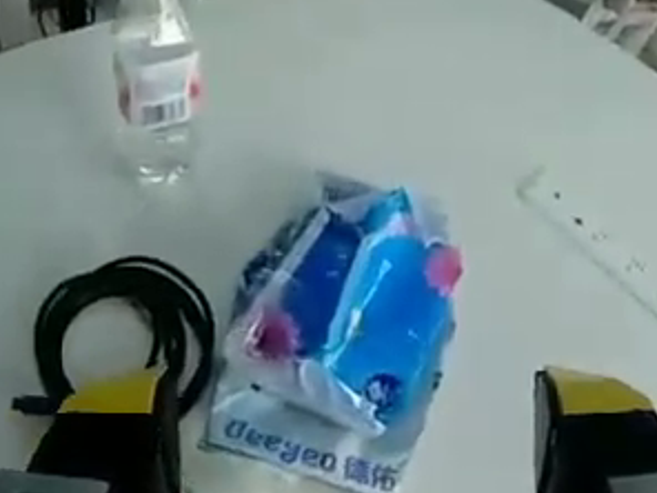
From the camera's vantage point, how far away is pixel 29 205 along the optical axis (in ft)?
0.990

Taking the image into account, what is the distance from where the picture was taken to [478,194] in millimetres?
390

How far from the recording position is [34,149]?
0.334m

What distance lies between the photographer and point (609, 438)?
3.01 inches

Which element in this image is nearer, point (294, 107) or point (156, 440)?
point (156, 440)

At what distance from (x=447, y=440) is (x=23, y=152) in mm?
381

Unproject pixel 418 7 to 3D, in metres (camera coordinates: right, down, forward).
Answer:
(0.133, -0.353, 0.627)

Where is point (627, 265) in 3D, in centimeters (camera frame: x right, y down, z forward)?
(26.5, 2.6, 36.2)

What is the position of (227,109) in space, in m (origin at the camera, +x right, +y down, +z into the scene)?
(-0.092, -0.121, 0.405)

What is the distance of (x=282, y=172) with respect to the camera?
1.209ft

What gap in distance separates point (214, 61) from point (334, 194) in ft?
0.747

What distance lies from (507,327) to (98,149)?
34.1 cm

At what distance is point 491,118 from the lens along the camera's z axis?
465 millimetres

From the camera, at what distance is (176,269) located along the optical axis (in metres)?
0.287

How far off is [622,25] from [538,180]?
199.3 cm

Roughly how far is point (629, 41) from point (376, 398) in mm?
2464

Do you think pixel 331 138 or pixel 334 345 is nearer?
pixel 334 345

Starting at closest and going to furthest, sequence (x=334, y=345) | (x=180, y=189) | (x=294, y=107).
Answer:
(x=334, y=345) < (x=180, y=189) < (x=294, y=107)

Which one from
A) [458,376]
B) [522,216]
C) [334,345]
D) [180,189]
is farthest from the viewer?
[522,216]

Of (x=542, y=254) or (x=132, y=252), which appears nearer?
(x=132, y=252)

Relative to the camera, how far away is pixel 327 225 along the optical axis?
0.299m

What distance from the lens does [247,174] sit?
361 millimetres

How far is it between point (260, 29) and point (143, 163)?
0.275 m
